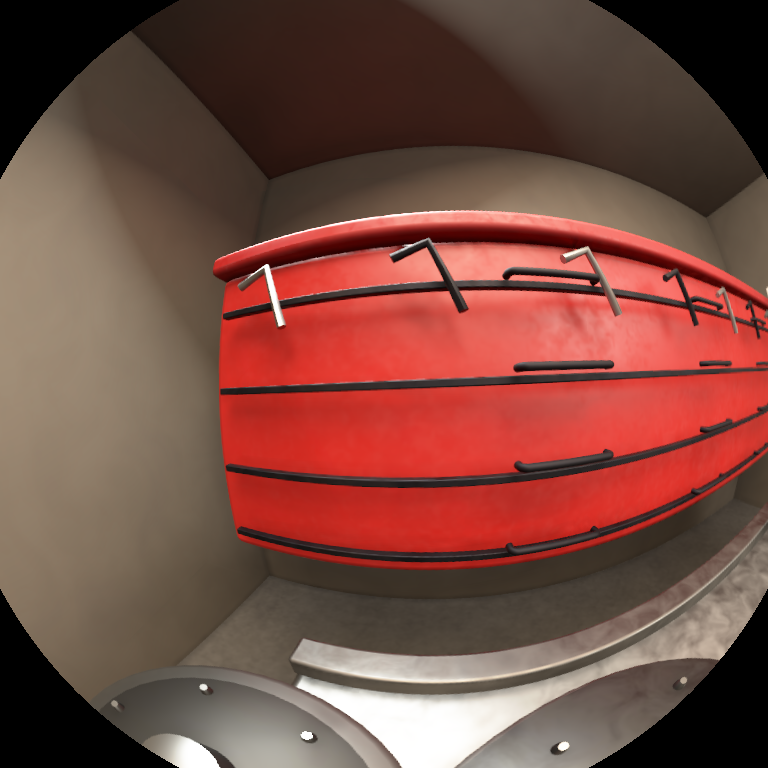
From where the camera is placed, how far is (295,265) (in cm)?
56.7

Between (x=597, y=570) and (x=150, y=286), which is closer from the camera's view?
(x=150, y=286)

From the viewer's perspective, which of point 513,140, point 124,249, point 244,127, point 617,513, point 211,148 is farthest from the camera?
point 513,140

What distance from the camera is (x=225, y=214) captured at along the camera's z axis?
114.6 centimetres

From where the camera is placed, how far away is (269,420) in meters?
0.563

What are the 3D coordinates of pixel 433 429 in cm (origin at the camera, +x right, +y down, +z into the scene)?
(9.7, 8.9, 50.1)

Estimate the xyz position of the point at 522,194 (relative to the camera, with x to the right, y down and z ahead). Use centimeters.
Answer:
(87.5, -119.8, 118.9)

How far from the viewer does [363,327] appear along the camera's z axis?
0.531 metres

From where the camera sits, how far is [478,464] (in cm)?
48.4

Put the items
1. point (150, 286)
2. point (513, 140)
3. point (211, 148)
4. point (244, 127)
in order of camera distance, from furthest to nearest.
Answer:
point (513, 140) > point (244, 127) > point (211, 148) > point (150, 286)

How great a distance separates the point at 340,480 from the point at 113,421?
929 mm

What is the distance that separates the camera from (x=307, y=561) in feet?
4.429

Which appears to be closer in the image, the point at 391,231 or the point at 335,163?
the point at 391,231

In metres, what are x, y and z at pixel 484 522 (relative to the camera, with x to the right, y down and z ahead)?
(0.213, 0.294, 0.475)

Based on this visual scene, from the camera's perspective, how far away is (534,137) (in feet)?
3.348

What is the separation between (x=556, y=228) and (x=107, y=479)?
1.559 m

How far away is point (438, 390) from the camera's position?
19.76 inches

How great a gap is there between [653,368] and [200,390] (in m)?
1.740

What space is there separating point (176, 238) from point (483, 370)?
55.50 inches

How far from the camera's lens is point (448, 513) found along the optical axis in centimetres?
48.9

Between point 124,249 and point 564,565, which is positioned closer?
point 124,249

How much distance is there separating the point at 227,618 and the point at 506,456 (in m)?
1.712

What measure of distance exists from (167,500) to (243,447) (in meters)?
0.733
